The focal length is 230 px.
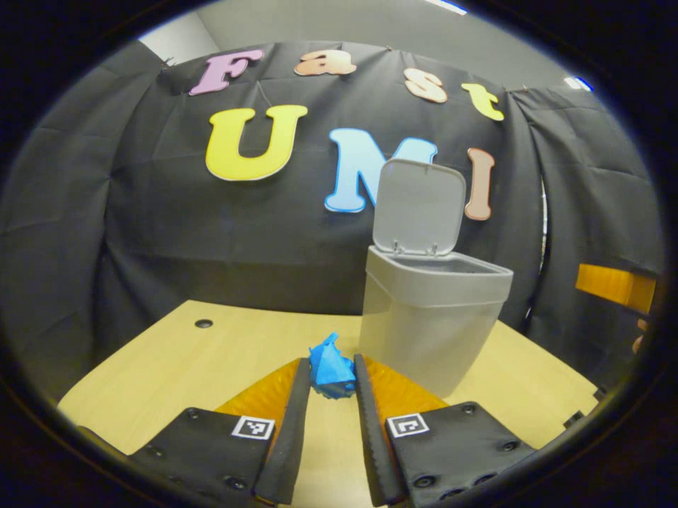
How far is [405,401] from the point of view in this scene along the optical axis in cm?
7.9

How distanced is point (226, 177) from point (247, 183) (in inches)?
3.45

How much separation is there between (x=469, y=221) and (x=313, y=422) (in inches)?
34.80

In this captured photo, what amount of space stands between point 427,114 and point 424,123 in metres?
0.06

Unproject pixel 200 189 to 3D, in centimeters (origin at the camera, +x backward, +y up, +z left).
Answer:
(-67.9, 27.3, 50.0)

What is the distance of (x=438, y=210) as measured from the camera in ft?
1.72

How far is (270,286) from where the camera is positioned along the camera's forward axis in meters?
0.79

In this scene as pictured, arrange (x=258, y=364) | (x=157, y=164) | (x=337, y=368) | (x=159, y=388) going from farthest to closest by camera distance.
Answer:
(x=157, y=164)
(x=258, y=364)
(x=159, y=388)
(x=337, y=368)

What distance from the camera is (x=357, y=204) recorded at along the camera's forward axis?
0.73 metres

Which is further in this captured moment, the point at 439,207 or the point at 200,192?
the point at 200,192

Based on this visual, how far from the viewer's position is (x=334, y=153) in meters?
0.70

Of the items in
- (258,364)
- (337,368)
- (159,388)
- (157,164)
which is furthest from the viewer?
(157,164)

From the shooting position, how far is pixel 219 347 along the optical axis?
0.48m

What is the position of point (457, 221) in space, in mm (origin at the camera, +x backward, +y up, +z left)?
(-536, 98, -314)

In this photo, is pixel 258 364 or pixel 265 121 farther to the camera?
pixel 265 121

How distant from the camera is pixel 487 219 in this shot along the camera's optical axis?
78.6 centimetres

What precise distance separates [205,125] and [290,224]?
584 mm

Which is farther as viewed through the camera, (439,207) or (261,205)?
(261,205)

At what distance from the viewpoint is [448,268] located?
1.782 feet

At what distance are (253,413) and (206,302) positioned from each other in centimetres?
90.0

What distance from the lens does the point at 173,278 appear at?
75.2 centimetres

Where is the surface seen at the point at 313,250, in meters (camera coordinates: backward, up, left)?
(-0.762, 0.015, 0.085)

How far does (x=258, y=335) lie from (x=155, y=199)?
73.5 centimetres
